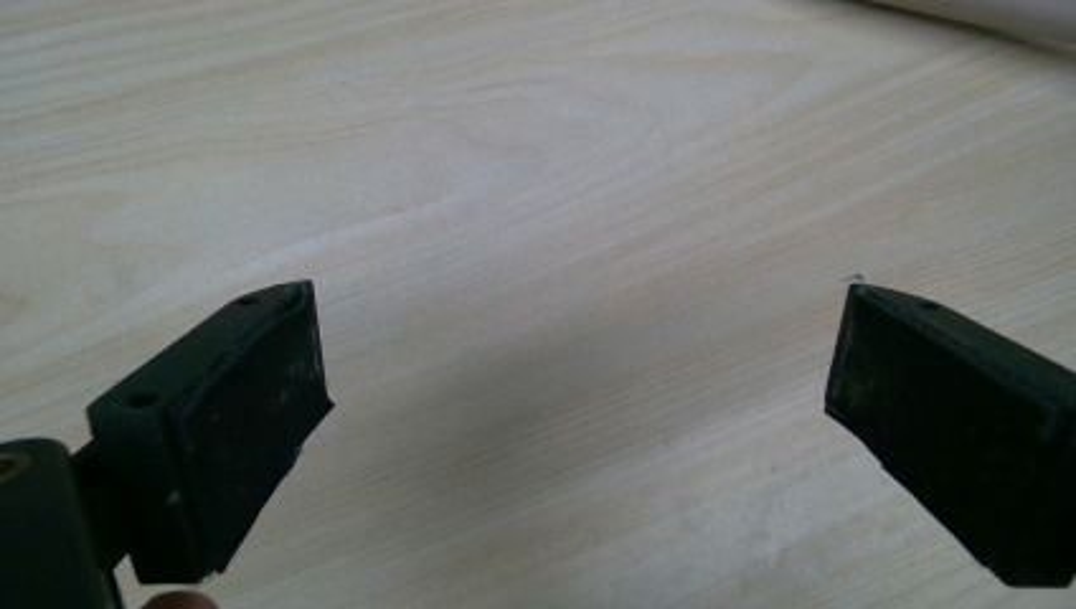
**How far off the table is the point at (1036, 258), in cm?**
0.0

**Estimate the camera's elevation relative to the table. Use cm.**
15.3

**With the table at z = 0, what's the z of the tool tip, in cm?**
4.5

